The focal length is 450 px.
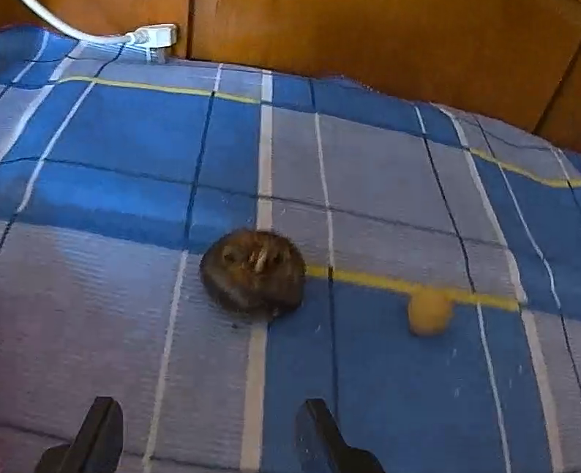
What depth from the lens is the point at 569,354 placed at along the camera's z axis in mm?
249

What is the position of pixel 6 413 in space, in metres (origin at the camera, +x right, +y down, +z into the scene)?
(-0.112, 0.069, 0.143)

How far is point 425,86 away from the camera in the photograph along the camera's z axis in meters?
0.43

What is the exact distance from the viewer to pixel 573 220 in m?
0.35

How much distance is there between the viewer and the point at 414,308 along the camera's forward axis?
8.85 inches

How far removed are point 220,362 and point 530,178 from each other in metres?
0.34

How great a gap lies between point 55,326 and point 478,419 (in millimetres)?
210

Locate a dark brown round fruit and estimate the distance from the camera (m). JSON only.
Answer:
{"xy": [253, 278], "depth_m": 0.197}

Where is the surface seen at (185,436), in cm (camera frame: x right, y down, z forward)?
(-4.0, 7.9, 16.2)

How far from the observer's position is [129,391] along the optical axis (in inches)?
6.58

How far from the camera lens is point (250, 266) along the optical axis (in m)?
0.20

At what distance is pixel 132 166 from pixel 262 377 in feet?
0.48

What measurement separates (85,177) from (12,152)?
0.201ft

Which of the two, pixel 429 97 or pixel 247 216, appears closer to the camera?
pixel 247 216

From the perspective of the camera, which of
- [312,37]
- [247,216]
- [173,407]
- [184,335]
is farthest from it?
[312,37]

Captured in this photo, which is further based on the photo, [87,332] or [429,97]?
[429,97]

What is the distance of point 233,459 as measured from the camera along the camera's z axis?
0.16 metres

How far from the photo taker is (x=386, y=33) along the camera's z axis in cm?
38.6
